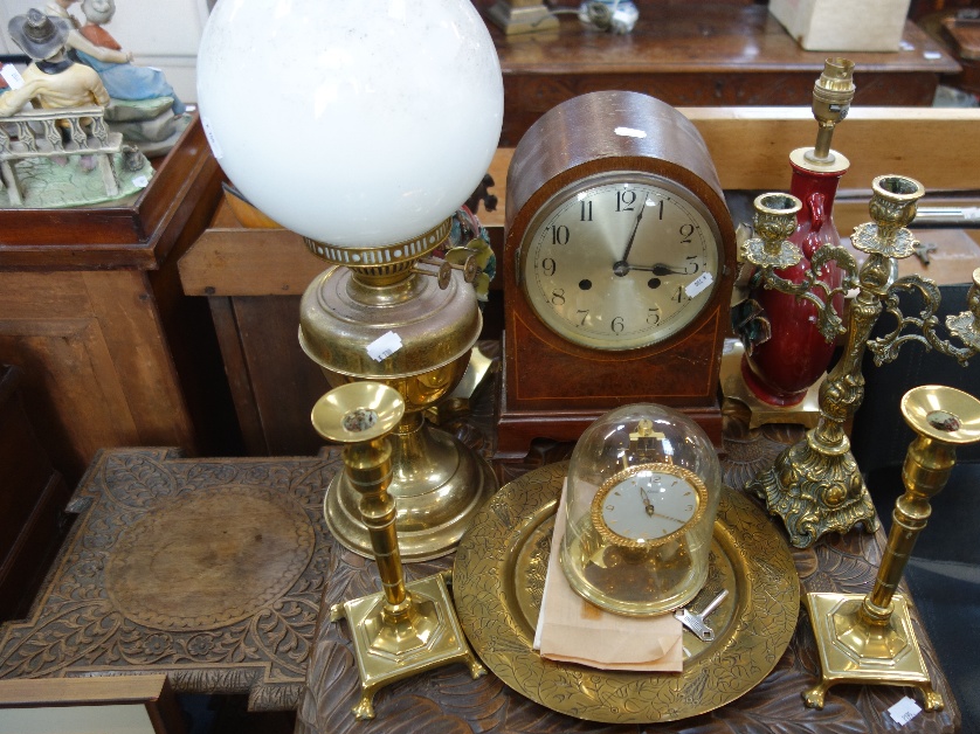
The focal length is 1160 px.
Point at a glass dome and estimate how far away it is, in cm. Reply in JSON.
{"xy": [640, 511], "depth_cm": 88.3}
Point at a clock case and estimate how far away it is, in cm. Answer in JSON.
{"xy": [573, 368], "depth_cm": 101.0}
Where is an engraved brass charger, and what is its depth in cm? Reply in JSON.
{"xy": [613, 694], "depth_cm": 84.5}
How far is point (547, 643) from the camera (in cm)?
86.6
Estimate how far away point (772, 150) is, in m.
1.226
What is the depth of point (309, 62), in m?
0.729
